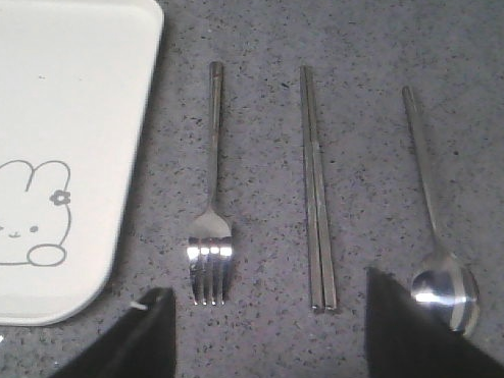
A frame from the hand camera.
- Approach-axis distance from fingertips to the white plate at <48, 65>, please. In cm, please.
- Roughly 26.7 cm.
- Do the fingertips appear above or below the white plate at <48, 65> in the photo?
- The fingertips appear below the white plate at <48, 65> in the photo.
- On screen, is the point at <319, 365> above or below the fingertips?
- In the photo, the point at <319, 365> is below the fingertips.
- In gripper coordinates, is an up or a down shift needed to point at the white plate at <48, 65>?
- Go up.
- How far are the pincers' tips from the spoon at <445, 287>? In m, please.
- My estimate: 0.189 m.
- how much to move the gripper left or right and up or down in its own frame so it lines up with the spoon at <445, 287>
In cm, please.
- Go 9.5 cm right and 8.0 cm down.
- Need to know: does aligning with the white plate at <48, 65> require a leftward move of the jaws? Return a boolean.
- true
